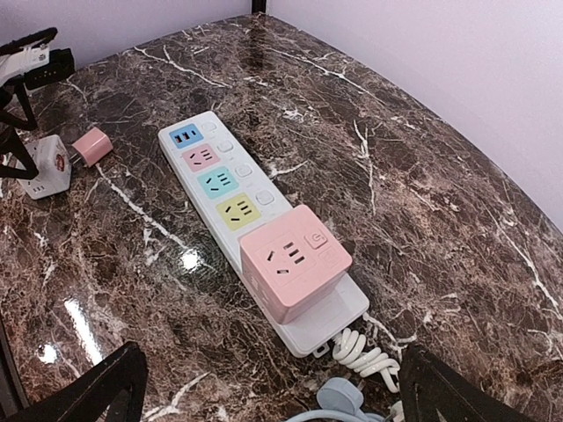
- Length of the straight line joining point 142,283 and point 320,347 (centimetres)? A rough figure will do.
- Around 18 cm.
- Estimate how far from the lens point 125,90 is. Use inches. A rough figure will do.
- Around 17 in.
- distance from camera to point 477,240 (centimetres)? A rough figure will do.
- Around 33 cm.
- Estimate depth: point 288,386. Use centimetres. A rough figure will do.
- Around 23 cm.
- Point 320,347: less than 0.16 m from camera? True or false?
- False.
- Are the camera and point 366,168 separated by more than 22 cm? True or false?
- True.
